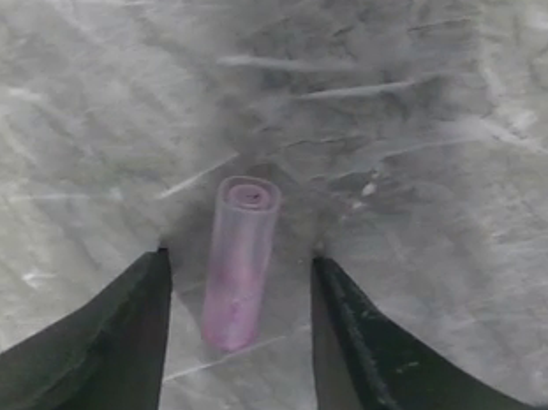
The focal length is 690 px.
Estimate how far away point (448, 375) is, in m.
0.09
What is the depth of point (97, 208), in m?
0.15
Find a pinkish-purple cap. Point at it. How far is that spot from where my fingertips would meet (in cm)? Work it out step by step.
Where the fingertips would meet: at (241, 271), depth ≈ 14.9 cm
Pinkish-purple cap: at (240, 261), depth ≈ 14.5 cm
Forward = object depth - fingertip depth = 14.5 - 14.9 = -0.4 cm
Right of the fingertips ≈ 0.0 cm
Down from the fingertips ≈ -0.3 cm
Distance = sqrt(forward^2 + right^2 + down^2) = sqrt((-0.4)^2 + 0.0^2 + (-0.3)^2) = 0.5 cm
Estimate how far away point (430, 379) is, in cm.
8.3
